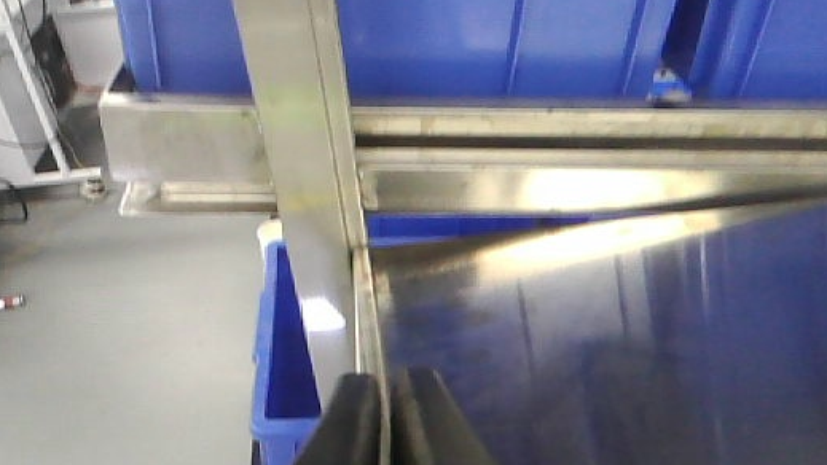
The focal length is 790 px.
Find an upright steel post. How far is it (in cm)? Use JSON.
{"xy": [284, 70], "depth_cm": 53.8}
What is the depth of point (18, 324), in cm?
182.6
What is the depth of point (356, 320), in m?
0.610
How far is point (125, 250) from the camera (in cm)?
203.5
